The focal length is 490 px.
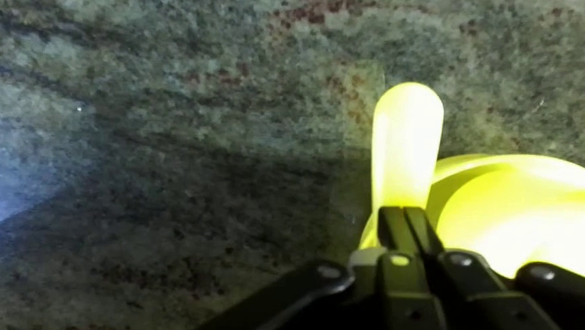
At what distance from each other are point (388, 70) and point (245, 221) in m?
0.09

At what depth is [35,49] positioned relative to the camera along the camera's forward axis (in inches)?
8.17

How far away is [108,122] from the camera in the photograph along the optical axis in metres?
0.21

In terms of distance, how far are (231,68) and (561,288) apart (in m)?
0.15

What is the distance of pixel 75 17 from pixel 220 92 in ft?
0.21

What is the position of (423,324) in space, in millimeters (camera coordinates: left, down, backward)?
(-25, 31, -92)

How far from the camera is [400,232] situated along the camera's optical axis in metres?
0.14

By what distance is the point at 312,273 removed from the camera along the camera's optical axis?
11.8 cm

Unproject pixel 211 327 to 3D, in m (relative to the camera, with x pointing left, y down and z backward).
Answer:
(0.016, 0.033, -0.099)

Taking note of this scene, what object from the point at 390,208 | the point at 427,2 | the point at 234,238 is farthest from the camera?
the point at 234,238

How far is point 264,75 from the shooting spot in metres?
0.21

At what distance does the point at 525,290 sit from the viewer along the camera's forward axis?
0.373 ft

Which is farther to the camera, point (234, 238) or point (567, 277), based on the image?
point (234, 238)

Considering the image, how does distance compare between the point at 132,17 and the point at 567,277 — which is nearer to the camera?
the point at 567,277

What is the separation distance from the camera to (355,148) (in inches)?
8.60

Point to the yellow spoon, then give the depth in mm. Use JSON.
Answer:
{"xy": [409, 137], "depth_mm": 161}

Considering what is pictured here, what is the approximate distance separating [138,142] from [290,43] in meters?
0.08

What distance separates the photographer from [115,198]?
0.23 m
